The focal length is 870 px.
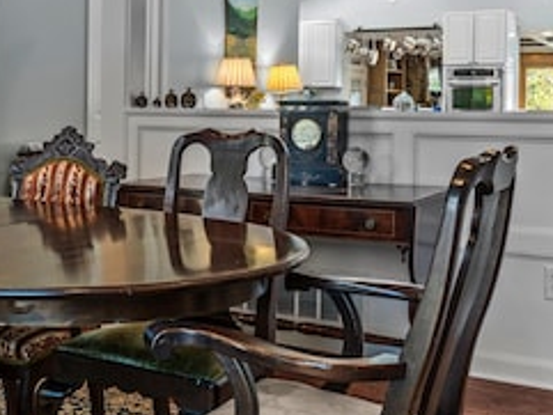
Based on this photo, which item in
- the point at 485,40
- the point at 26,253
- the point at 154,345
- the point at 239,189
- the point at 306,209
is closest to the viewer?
the point at 154,345

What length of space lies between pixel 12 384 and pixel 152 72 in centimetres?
419

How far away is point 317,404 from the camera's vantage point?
1747 mm

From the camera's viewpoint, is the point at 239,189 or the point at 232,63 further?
the point at 232,63

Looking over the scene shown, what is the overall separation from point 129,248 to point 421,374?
769mm

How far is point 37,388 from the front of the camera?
217 cm

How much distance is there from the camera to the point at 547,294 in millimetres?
3538

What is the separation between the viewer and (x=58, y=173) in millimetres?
2747

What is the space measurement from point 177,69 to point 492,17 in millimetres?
6259

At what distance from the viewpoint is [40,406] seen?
2.13 meters

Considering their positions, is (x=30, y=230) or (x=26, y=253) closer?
(x=26, y=253)

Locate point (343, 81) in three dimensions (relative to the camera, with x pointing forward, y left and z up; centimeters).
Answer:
(1169, -86, 169)

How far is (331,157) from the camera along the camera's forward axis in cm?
364

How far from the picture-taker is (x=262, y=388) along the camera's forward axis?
1821 mm

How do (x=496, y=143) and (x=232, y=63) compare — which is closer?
(x=496, y=143)

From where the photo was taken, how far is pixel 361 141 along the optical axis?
3.79 meters

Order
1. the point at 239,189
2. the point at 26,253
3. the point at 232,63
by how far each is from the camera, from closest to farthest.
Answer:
the point at 26,253
the point at 239,189
the point at 232,63

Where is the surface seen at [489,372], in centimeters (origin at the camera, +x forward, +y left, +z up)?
(366, -82, -64)

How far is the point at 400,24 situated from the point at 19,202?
10.7 meters

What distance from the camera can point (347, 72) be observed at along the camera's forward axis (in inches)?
482

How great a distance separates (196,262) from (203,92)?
5141 mm

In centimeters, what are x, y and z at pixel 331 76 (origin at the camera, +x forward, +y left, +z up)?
(1062, -64, 159)

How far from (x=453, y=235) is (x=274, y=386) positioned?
0.67 metres
